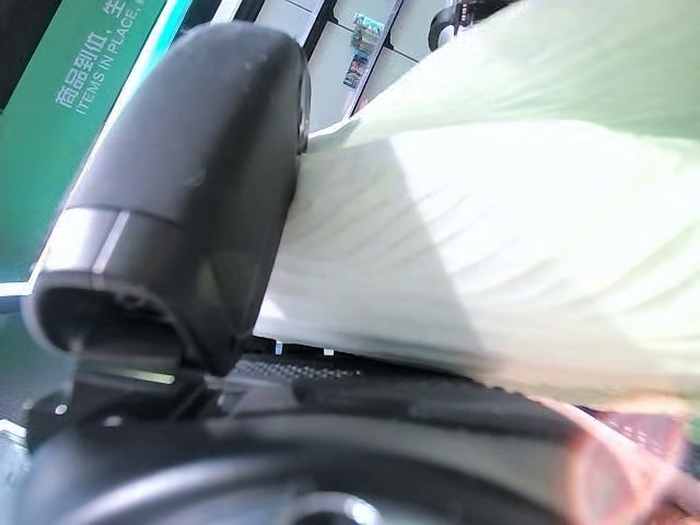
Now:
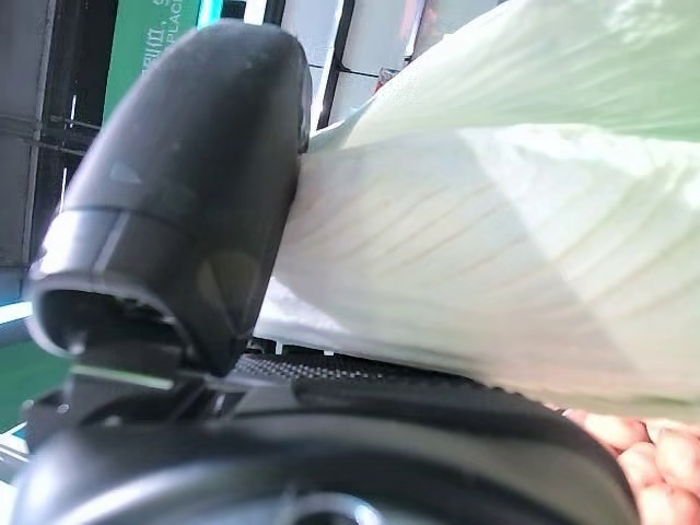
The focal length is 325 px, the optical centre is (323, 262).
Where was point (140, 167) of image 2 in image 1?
moved
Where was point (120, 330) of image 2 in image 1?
on the gripper
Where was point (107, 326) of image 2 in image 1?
on the gripper
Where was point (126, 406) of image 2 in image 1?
on the gripper
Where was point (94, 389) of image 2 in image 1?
on the gripper
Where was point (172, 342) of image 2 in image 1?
on the gripper
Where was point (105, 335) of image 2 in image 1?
on the gripper
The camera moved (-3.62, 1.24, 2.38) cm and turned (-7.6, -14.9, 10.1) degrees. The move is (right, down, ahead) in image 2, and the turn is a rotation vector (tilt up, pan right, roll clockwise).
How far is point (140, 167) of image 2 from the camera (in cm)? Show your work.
Match in image 1: it moved, so can't triangulate
Estimated depth ~ 5.3 cm
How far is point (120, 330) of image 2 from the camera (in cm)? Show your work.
Match in image 1: it moves with the camera, so can't triangulate
Estimated depth ~ 5.6 cm
